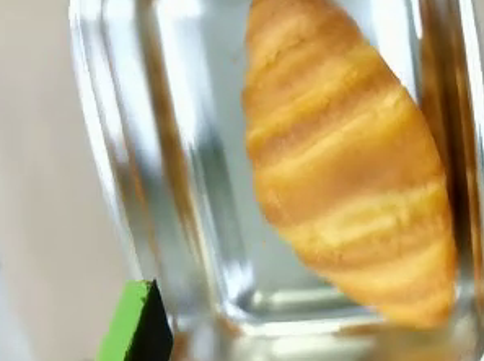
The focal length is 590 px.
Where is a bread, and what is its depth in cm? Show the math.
Pixel: (346, 155)
Edge pixels: (251, 165), (436, 142)
Size in the image = √((436 − 251)² + (165 − 142)²) = 186 px
Physical size ≈ 6.4 cm
Depth = focal length × physical size / size in the image = 590 × 6.4 / 186 = 20.3 cm
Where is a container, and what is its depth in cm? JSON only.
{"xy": [105, 124], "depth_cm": 19.7}
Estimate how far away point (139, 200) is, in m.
0.212
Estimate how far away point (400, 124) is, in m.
0.192
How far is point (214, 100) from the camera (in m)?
0.242
